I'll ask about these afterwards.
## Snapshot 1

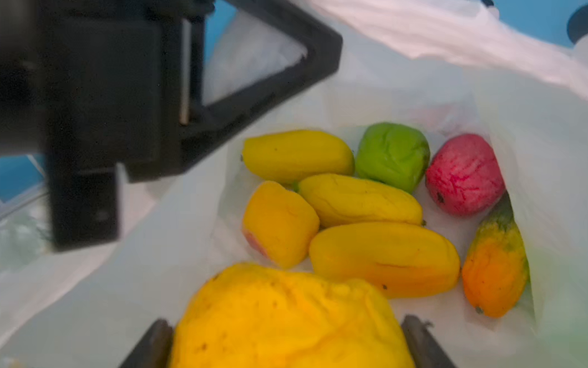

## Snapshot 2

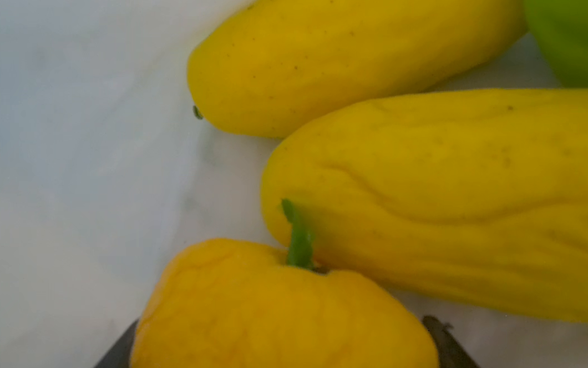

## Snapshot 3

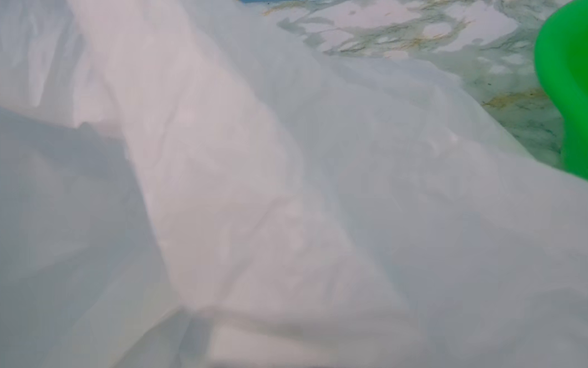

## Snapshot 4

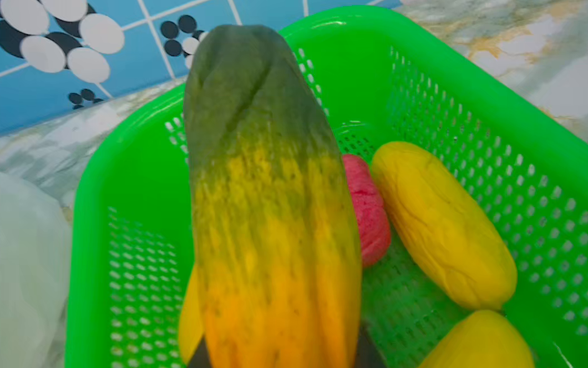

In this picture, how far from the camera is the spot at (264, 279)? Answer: 70 millimeters
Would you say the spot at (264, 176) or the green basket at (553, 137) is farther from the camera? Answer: the green basket at (553, 137)
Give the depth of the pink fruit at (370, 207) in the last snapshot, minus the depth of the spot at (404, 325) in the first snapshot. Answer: 136 millimeters
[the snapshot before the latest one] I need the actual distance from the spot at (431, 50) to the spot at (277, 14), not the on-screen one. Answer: 205 millimeters
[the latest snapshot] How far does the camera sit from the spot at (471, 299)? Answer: 215 millimeters
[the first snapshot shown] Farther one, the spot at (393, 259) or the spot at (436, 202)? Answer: the spot at (436, 202)
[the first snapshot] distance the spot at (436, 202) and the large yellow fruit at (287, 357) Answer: 333 millimeters
